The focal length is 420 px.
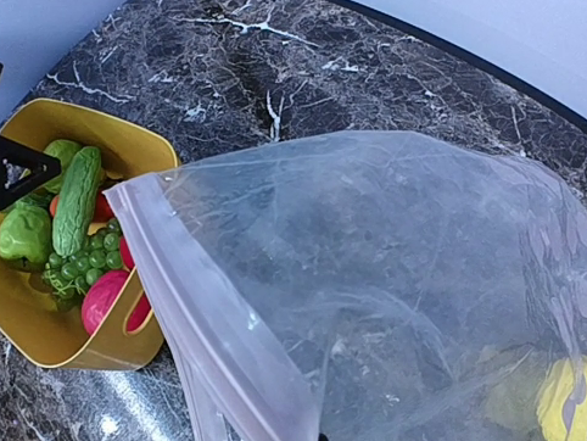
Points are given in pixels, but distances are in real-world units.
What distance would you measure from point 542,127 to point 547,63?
0.071m

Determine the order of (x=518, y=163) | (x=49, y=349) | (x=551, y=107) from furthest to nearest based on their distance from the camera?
(x=551, y=107) > (x=518, y=163) > (x=49, y=349)

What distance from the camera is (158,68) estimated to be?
1.807 ft

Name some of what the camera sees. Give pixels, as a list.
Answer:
- whitish zipper [218,312]

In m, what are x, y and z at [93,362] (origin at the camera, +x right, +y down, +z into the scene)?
(-0.153, 0.106, 0.281)

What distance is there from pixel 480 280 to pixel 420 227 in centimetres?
6.8

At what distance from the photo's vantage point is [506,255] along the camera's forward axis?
32.2 centimetres

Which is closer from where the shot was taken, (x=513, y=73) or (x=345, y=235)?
(x=345, y=235)

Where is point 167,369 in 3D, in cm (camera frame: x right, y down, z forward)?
(-11.8, 13.7, 35.8)

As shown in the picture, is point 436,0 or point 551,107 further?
point 436,0

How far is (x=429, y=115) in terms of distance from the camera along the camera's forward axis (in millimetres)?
403

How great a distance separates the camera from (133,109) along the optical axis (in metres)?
0.526

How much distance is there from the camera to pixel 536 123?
36.7 cm

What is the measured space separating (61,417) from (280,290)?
29.3 centimetres

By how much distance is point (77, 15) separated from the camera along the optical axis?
0.652 m

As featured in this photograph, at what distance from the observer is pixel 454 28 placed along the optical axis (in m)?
0.430

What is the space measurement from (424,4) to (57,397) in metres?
0.610

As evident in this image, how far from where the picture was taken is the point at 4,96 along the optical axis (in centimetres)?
63.3
